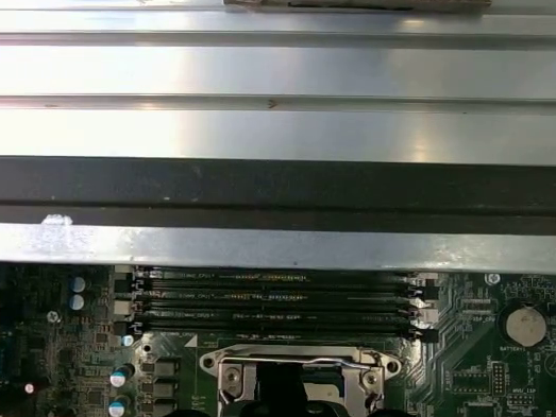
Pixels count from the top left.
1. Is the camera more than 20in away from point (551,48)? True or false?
False.
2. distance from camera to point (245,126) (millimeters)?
256
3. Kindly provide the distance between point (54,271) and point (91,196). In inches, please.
6.7
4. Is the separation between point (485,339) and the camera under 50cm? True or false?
True.
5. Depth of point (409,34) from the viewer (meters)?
0.264
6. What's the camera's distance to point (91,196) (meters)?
0.071
